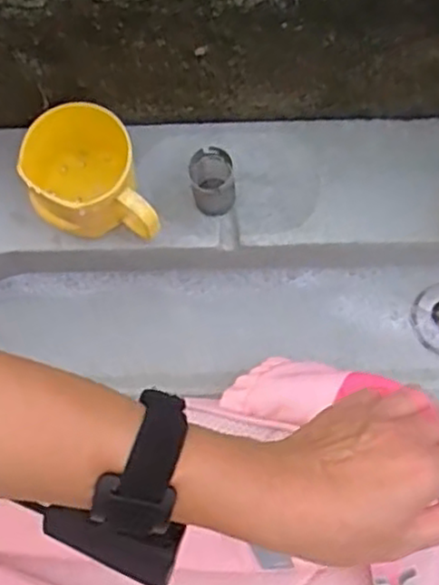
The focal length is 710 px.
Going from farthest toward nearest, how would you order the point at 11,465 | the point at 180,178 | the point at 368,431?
the point at 180,178
the point at 368,431
the point at 11,465

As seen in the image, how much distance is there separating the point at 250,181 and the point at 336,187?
0.210 feet

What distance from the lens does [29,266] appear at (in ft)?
1.733

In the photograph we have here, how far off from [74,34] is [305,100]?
17.6cm

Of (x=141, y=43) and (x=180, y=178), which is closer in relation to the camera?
(x=141, y=43)

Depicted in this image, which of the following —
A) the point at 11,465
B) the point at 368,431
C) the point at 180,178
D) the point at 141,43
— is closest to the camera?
the point at 11,465

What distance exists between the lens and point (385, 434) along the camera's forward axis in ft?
1.164

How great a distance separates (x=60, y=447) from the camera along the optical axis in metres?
0.298

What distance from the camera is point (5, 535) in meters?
0.452

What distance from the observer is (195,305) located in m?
0.570

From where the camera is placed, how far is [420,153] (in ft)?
1.803

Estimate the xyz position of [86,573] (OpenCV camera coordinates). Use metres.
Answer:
(-0.087, 0.184, 0.451)

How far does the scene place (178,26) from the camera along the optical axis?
433 millimetres

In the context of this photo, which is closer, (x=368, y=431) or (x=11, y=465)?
(x=11, y=465)

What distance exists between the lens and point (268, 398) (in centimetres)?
48.4

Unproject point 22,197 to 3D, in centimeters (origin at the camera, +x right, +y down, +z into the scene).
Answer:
(-14.4, -6.8, 51.1)

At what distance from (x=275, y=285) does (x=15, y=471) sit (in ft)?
1.041

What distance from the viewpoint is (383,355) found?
1.863ft

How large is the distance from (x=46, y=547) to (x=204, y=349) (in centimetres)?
19.6

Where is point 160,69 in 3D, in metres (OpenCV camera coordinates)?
(-0.039, -0.145, 0.469)

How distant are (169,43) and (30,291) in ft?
0.715

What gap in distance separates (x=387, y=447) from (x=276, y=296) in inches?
9.38
